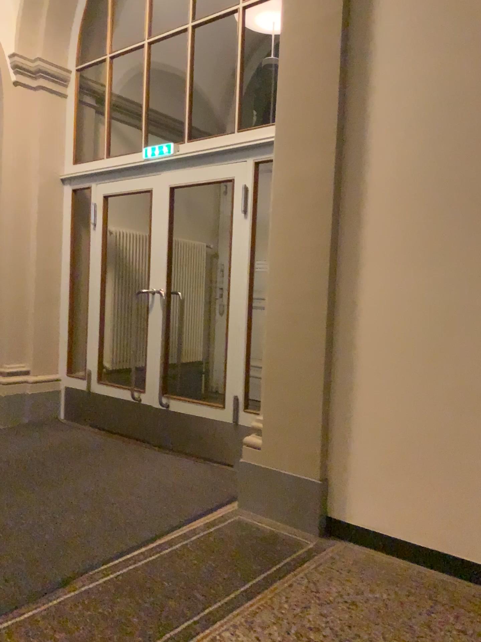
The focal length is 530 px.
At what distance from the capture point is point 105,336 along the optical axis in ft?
15.8

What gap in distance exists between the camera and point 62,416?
189 inches

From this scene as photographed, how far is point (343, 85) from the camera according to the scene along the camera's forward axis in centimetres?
275

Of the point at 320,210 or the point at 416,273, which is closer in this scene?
the point at 416,273

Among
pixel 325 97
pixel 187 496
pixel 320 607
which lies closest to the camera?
pixel 320 607

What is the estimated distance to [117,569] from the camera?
7.66 ft

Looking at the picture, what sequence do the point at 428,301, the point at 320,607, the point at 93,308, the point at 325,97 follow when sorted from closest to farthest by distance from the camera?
the point at 320,607 → the point at 428,301 → the point at 325,97 → the point at 93,308

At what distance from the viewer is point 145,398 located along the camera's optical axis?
4.37 m

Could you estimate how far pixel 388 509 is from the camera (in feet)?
8.59

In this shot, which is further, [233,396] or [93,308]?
[93,308]

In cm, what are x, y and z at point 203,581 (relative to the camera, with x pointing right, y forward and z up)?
(-16, 227, -114)

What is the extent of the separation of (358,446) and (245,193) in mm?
1929

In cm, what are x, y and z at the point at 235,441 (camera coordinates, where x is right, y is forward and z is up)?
(-3, 383, -92)

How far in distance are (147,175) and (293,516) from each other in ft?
9.31

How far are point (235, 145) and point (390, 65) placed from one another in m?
1.42

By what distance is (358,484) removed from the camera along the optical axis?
8.92ft

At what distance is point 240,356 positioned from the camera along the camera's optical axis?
3.80m

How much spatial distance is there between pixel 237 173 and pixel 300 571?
259 centimetres

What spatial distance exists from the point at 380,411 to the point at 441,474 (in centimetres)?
39

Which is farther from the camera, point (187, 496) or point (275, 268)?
point (187, 496)

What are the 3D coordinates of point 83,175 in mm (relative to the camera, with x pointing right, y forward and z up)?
(-1428, 4844, 1259)

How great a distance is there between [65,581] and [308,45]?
2.82 meters

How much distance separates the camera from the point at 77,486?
3244mm
